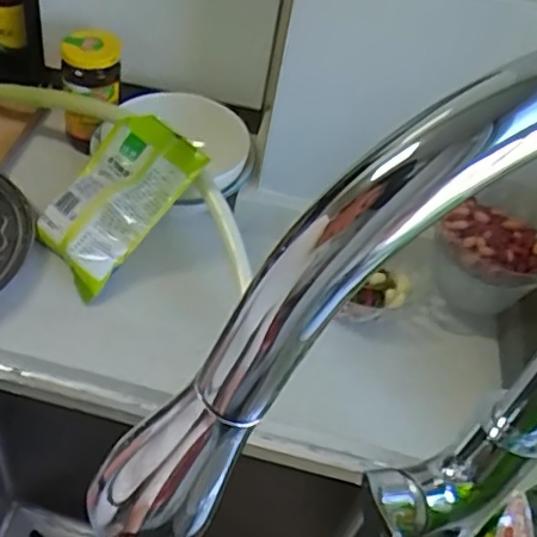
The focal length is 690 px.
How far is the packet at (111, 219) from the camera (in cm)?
70.2
